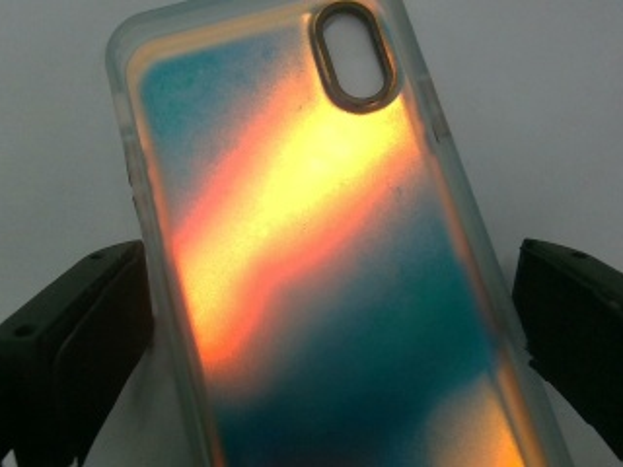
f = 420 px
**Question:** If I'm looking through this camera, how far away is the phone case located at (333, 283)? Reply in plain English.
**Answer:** It's 9.9 cm away.

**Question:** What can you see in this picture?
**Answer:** A translucent phone case with a shiny yellow, orange and teal sheen lies on a plain grey surface, with a dark gripper finger on either side.

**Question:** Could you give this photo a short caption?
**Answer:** Iridescent phone case between dark gripper fingers

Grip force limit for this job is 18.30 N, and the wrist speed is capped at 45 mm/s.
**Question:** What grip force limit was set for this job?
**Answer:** 18.30 N

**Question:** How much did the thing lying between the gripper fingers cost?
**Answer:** The photo gives no way to tell what it cost.

